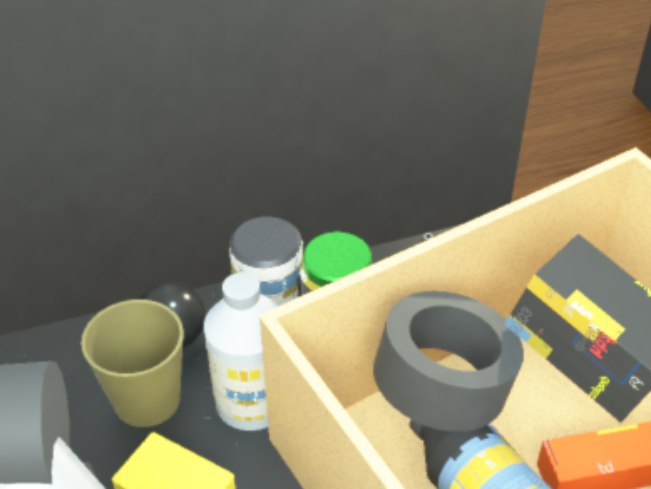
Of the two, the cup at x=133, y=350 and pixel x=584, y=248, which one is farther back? cup at x=133, y=350
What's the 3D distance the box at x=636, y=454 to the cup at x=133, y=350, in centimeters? 46.2
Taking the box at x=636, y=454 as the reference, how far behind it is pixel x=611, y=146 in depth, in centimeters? 168.0
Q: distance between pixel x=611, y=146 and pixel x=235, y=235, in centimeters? 181.0
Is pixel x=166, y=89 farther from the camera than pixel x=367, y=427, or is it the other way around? pixel x=166, y=89
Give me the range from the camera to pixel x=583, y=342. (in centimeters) 75.1
